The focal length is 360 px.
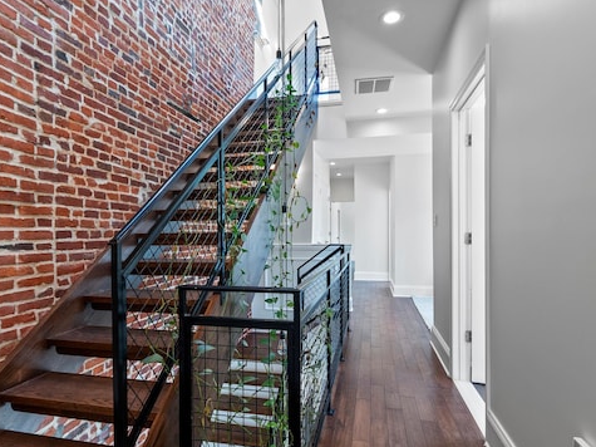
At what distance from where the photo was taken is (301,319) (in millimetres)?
1471

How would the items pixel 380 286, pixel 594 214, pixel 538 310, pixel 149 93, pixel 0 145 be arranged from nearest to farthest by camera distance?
1. pixel 594 214
2. pixel 538 310
3. pixel 0 145
4. pixel 149 93
5. pixel 380 286

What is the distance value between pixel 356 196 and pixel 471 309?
18.7ft

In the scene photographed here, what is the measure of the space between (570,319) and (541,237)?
348mm

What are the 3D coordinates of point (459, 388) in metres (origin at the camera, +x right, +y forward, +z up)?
(1.22, 2.70, -1.25)

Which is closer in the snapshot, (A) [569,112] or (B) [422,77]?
(A) [569,112]

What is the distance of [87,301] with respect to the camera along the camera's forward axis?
222 centimetres

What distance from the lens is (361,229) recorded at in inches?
332

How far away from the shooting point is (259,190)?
8.84ft

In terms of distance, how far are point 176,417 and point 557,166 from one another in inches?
75.0

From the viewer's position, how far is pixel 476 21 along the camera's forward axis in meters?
2.28

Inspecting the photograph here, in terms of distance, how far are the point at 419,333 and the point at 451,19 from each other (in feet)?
10.5

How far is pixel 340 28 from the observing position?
10.0ft

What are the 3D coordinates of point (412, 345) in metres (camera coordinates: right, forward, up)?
(1.20, 3.76, -1.29)

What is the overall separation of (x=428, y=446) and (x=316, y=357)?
31.7 inches

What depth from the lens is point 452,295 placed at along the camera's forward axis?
2.90 meters

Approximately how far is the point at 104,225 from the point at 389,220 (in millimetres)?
6436

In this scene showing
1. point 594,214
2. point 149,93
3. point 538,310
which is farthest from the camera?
point 149,93

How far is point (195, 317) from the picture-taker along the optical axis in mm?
1542

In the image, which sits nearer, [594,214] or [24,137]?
[594,214]

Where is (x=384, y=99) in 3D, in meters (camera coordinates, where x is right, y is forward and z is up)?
(1.17, 4.93, 1.66)

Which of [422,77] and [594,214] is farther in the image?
[422,77]

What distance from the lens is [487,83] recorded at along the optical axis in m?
2.05
